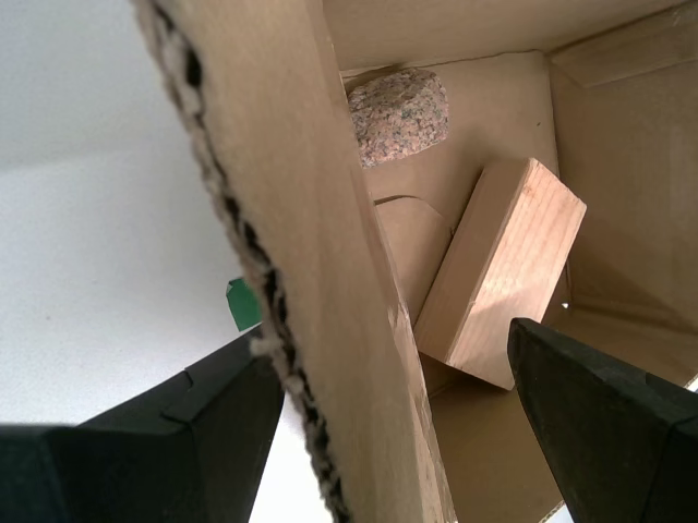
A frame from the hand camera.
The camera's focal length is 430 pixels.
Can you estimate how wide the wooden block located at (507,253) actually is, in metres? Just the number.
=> 0.064
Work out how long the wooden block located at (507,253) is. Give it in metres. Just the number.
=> 0.118
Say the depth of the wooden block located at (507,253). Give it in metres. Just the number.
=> 0.229
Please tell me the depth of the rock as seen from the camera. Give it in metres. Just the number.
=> 0.202
